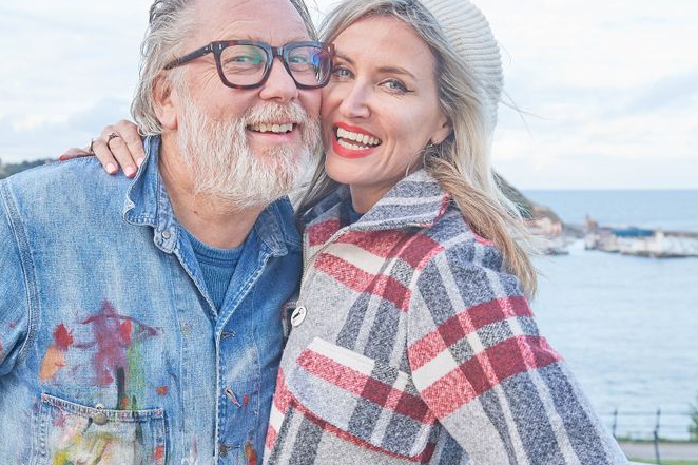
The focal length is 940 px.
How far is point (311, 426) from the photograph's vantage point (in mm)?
1942

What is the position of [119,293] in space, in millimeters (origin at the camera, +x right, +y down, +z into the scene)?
(-492, 131, 2020)

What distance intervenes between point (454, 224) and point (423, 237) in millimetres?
87

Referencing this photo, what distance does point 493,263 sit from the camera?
1.90 m

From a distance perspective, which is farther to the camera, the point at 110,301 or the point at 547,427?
the point at 110,301

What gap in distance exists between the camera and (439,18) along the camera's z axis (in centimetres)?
213

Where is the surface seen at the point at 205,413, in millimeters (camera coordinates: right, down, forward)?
(-315, 397, 2058)

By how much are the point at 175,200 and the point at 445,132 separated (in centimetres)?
65

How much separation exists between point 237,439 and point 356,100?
0.81 m

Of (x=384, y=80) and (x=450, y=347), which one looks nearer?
(x=450, y=347)

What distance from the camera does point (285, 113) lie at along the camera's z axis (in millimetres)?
2150

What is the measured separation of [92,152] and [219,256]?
399mm

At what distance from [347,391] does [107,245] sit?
2.02 ft

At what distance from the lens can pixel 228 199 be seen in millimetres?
2118

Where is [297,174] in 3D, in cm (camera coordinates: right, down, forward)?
(-12, -13, 216)

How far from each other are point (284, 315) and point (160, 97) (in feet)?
1.97

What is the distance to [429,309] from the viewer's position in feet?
5.93

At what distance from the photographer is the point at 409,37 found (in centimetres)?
212

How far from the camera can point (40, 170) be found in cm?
206

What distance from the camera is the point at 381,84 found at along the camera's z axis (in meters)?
2.15
